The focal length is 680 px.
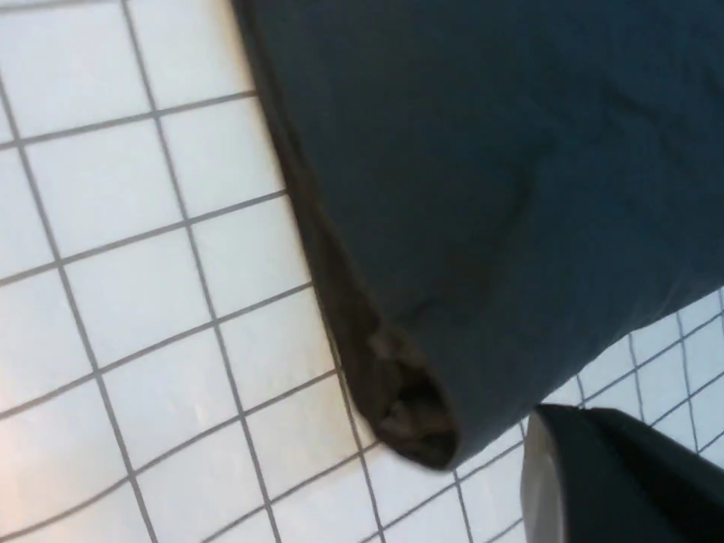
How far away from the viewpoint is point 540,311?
1.019 feet

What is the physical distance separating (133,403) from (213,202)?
0.251 feet

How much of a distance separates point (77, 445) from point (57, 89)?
11.5cm

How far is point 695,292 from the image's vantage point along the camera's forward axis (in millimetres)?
393

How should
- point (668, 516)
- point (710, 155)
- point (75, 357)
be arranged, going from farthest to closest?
point (710, 155), point (75, 357), point (668, 516)

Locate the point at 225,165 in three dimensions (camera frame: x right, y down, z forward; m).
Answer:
(-0.050, -0.039, 0.246)

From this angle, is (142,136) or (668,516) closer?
(668,516)

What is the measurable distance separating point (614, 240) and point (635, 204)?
0.102 feet

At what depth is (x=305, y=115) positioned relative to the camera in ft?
0.85

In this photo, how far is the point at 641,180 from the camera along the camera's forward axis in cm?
37.0

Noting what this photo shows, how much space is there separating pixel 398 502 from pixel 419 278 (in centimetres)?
10.2

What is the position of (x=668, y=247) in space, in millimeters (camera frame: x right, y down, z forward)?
(161, -12, 370)

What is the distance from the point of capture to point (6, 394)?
0.679ft

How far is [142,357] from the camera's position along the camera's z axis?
0.23 m

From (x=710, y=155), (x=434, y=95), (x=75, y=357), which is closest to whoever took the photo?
(x=75, y=357)

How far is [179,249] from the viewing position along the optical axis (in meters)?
0.24

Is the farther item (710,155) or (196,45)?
(710,155)

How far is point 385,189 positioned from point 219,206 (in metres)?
0.07

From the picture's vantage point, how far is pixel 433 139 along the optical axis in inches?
11.67

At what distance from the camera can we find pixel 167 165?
0.767ft

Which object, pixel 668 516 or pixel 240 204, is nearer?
pixel 668 516

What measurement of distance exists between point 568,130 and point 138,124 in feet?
0.70

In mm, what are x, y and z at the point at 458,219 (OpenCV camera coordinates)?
(42, -23, 304)
